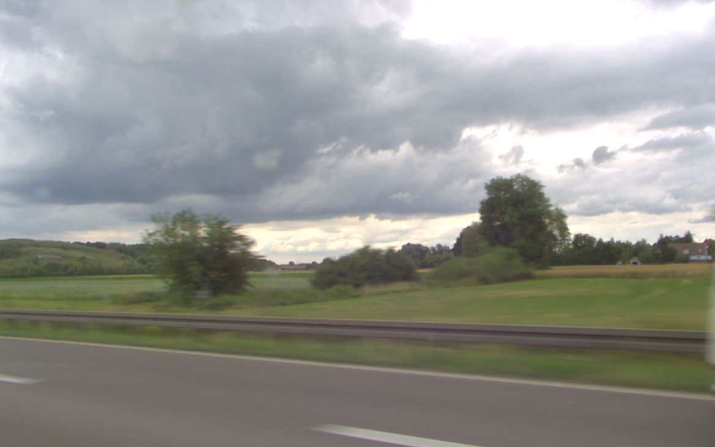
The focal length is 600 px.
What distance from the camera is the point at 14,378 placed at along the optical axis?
10004 mm

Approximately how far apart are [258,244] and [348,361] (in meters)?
44.0

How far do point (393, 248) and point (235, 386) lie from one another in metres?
63.2

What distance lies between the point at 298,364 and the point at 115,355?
14.6 feet

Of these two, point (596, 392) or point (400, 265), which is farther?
point (400, 265)

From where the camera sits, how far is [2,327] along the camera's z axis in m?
21.7

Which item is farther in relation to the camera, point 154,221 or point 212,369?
point 154,221

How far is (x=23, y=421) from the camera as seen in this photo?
6.86m

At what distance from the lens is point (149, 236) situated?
52487 millimetres

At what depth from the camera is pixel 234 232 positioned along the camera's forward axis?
171ft

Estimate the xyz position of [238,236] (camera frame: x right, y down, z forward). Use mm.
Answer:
(-10621, 1192, 55408)

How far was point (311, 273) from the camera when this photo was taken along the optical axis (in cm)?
6719

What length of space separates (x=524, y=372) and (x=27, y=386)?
7.45m

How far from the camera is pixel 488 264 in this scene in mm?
77506

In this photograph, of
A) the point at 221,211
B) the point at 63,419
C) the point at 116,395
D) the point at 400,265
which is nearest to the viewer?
the point at 63,419

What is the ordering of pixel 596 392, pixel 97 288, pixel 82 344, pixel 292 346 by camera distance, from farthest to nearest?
pixel 97 288 → pixel 82 344 → pixel 292 346 → pixel 596 392

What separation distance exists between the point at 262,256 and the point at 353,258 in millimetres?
17620

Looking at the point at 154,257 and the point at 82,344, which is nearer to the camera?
the point at 82,344

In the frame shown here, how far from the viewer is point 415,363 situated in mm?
10255

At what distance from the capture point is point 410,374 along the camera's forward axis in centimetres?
946

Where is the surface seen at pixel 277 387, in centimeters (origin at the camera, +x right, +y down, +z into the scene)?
(-115, 229, 867)

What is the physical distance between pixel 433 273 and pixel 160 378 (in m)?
68.8

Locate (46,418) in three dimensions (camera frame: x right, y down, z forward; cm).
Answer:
(-352, 214, 700)
